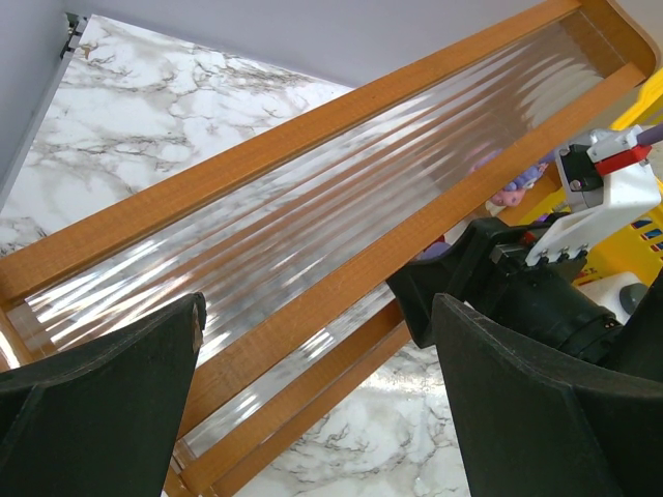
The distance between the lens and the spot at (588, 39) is 36.0 cm.
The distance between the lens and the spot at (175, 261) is 19.6 cm.
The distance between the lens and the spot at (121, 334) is 10.3 cm.
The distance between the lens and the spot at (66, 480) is 7.5 cm.
